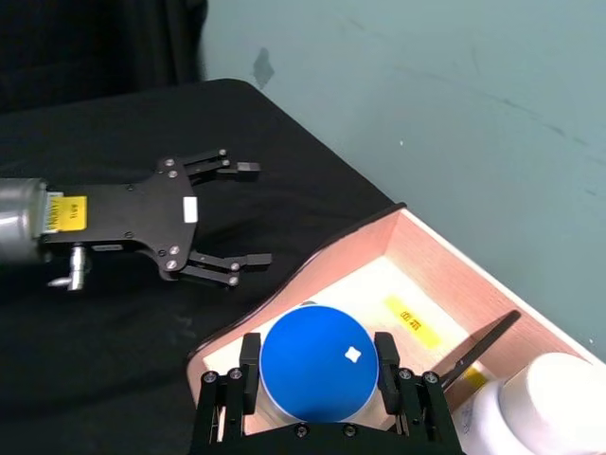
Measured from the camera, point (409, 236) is 29.1 cm away.
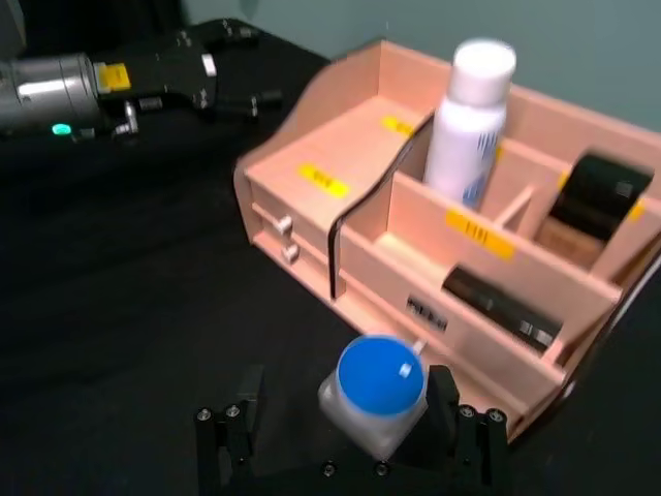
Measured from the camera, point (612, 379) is 29.6 cm away.
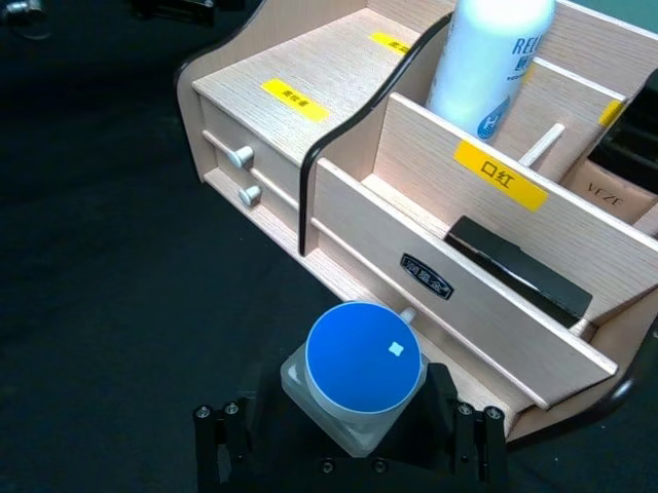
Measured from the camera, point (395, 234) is 19.7 cm away.
